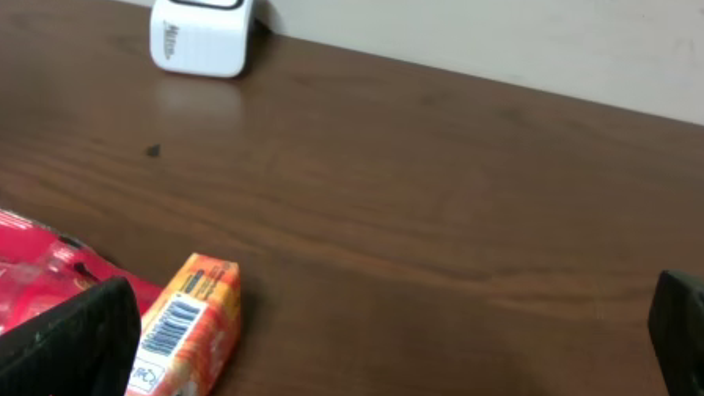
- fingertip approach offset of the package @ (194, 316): 90 millimetres.
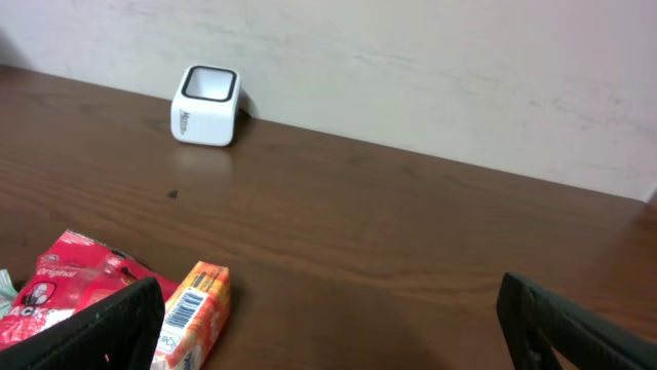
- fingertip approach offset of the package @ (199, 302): 90 millimetres.
